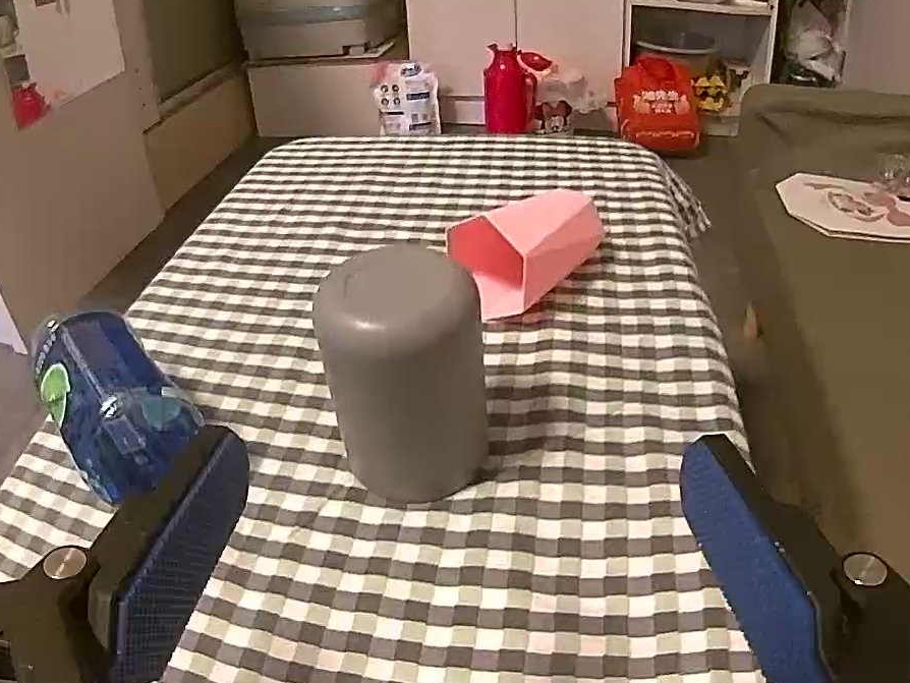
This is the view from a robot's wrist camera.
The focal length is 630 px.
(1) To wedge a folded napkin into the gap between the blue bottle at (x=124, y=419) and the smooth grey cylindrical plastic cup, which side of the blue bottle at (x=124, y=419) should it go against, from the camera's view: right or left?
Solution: right
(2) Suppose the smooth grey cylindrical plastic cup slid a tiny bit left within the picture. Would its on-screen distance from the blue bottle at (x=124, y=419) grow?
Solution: no
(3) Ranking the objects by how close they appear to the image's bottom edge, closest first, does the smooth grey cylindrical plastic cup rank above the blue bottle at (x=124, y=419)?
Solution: no
